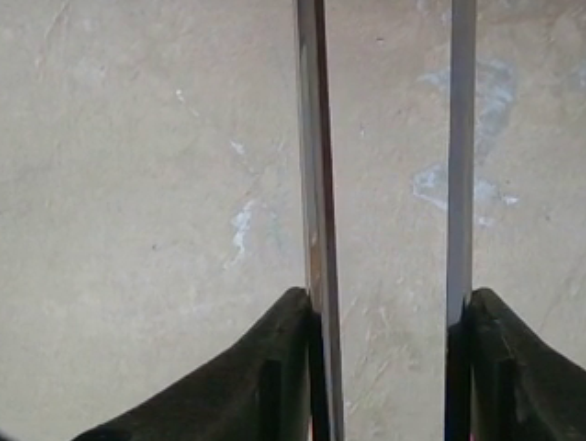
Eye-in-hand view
<question>Distance to the spot at (6, 390) exceeds distance to the spot at (131, 32) by how much? Round it. Spell it out.</question>
<answer>six centimetres</answer>
<question>Distance to the spot at (105, 225) exceeds distance to the spot at (364, 22) by how much? Round it. Spell it out.</question>
<answer>five centimetres</answer>
<question>Can you tell how far the spot at (379, 171) is from the camera? Round it. Spell it out.</question>
<answer>twenty-six centimetres</answer>
<question>Can you measure the spot at (6, 390) to the spot at (379, 171)? Round it. Spell it out.</question>
<answer>nineteen centimetres</answer>
<question>please estimate depth for the spot at (377, 225)
Round it. Spell it out.</question>
<answer>twenty-six centimetres</answer>
<question>Give the depth of the spot at (456, 274) relative to the camera. Round it. Spell it out.</question>
<answer>twenty-six centimetres</answer>
<question>How far is the spot at (105, 225) away from the spot at (456, 274)? Round it. Spell it out.</question>
<answer>fourteen centimetres</answer>
